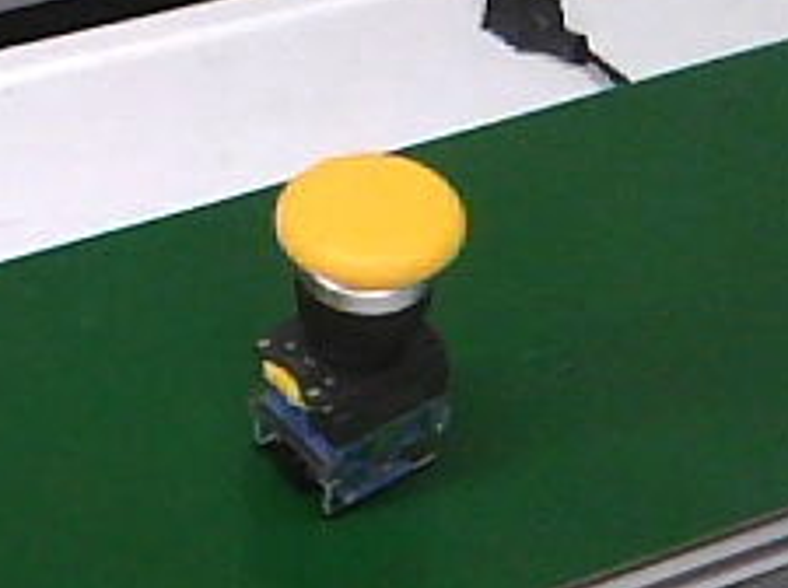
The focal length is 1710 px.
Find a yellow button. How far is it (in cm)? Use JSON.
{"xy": [365, 222], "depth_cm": 33.7}
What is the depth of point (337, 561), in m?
0.380
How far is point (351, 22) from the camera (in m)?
0.627
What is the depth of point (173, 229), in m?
0.452
